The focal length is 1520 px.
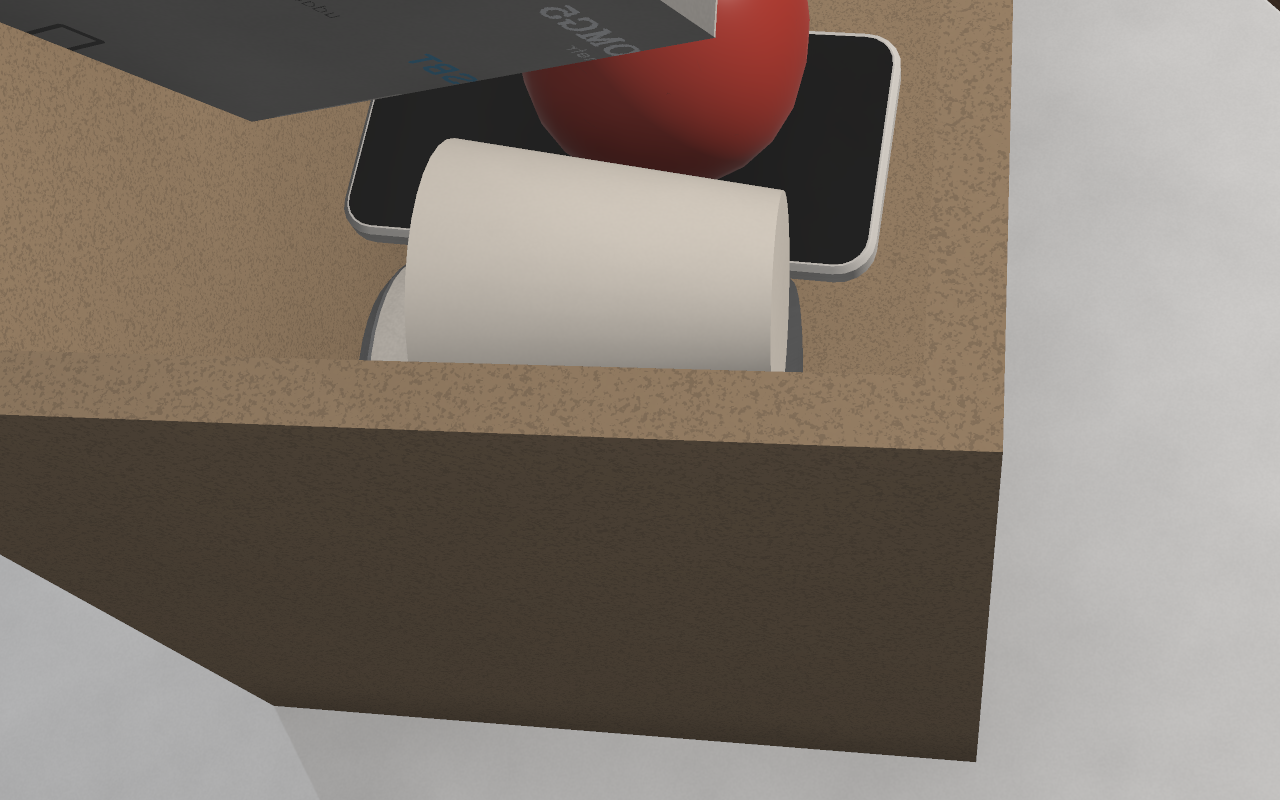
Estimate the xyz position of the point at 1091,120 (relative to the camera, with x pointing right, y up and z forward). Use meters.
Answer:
(0.140, 0.087, 0.470)

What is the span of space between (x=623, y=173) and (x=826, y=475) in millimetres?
134

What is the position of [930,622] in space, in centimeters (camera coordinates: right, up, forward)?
(5.4, -4.1, 28.1)

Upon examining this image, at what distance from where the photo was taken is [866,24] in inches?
19.55

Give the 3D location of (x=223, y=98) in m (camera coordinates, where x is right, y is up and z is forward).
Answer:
(-0.088, 0.064, 0.322)

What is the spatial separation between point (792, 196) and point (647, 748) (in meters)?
0.155

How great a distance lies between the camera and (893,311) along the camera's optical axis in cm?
45.3

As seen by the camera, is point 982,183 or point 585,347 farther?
point 585,347

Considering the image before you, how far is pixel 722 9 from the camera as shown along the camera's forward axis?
1.093 ft

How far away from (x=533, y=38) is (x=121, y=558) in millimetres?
133

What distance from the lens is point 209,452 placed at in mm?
239

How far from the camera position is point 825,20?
1.641 feet

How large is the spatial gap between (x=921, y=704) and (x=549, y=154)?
0.151m

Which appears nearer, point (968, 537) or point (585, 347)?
point (968, 537)

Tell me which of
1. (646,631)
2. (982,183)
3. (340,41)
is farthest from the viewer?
(646,631)

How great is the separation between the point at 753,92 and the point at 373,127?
0.412 ft

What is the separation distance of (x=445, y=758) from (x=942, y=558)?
221mm

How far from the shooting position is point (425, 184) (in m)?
0.325

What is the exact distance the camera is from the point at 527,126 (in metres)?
0.411

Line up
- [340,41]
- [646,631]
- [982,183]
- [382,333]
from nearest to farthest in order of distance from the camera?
[982,183]
[340,41]
[646,631]
[382,333]

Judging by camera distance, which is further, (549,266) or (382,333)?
(382,333)

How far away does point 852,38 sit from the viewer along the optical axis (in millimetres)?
402

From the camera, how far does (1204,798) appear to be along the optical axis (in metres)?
0.385
